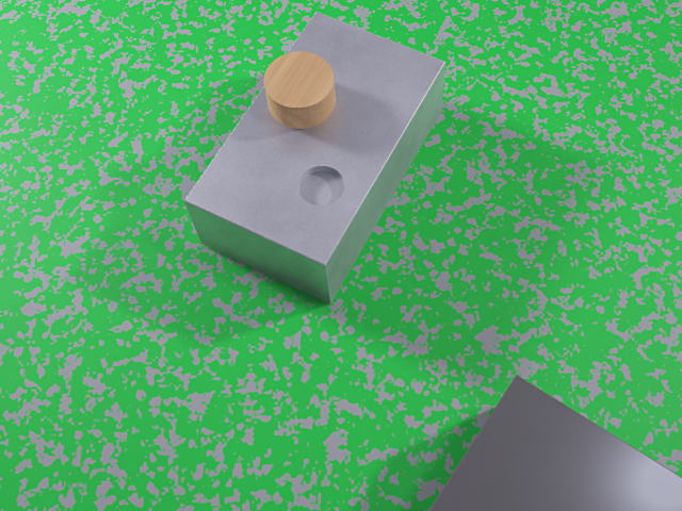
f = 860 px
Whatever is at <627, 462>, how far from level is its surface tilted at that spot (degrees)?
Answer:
About 0 deg
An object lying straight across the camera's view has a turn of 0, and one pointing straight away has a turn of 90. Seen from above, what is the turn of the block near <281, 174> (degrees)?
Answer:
About 62 deg
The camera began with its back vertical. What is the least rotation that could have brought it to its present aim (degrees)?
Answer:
About 63 deg
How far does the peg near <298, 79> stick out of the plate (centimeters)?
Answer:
About 1.8 cm
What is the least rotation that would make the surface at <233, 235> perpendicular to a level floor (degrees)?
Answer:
About 0 deg
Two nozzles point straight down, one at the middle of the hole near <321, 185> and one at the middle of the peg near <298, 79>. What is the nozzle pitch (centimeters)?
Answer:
About 5.4 cm
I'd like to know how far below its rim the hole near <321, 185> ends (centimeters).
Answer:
About 0.5 cm
